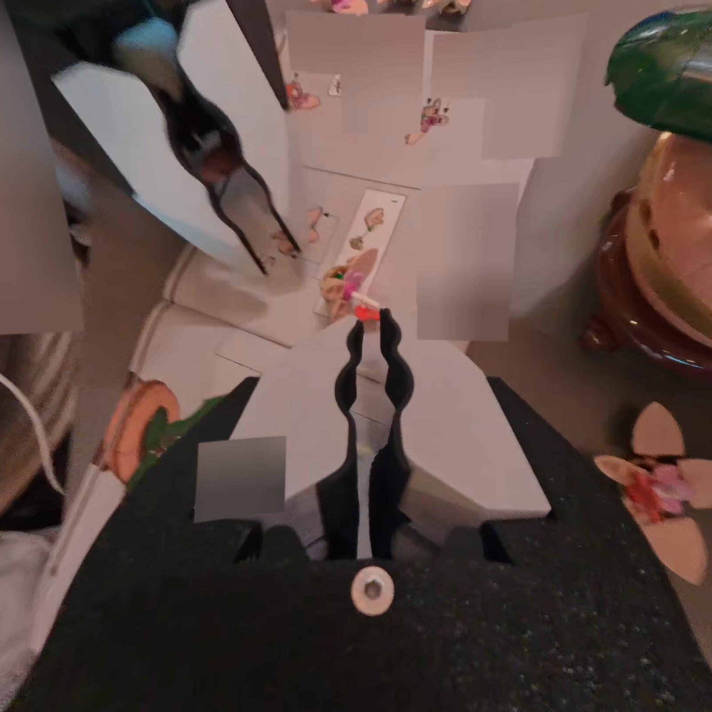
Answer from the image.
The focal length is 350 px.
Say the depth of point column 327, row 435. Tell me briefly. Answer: The camera is 0.078 m from point column 327, row 435.
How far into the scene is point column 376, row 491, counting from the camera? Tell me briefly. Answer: Close to 0.160 m.
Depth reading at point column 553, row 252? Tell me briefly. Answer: Looks like 0.156 m.
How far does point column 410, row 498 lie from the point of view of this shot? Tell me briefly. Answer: 0.071 m, roughly.
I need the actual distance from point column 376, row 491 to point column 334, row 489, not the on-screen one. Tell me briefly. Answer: Approximately 0.097 m.
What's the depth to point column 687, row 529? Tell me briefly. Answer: Roughly 0.115 m.
